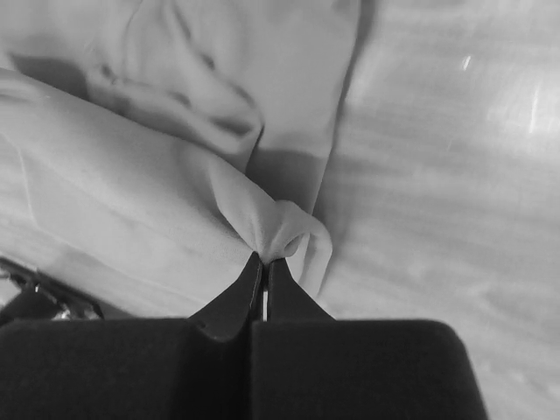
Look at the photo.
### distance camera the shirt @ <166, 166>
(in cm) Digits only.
16.5

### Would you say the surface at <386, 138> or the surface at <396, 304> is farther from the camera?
surface at <396, 304>

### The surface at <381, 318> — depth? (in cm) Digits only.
24.9

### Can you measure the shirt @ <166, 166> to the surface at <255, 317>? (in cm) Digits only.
10.6

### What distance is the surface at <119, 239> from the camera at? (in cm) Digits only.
25.5

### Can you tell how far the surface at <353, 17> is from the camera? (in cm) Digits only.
12.9

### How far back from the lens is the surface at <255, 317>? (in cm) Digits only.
8.4

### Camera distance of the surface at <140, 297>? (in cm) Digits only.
41.1

